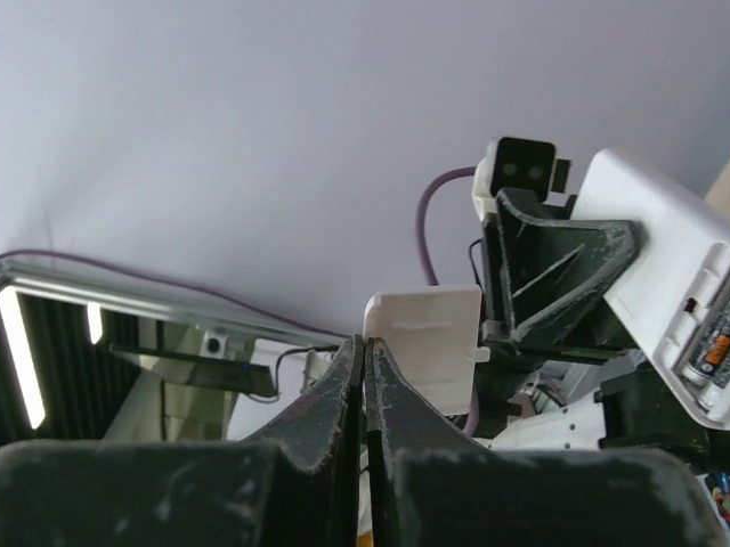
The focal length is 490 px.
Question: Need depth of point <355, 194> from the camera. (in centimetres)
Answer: 66.6 centimetres

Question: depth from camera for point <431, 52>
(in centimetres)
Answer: 55.5 centimetres

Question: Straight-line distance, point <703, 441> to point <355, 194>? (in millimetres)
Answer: 468 millimetres

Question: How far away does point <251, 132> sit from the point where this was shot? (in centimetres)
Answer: 62.6 centimetres

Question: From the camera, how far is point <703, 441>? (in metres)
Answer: 0.386 metres

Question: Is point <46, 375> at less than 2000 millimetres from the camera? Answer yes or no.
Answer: no

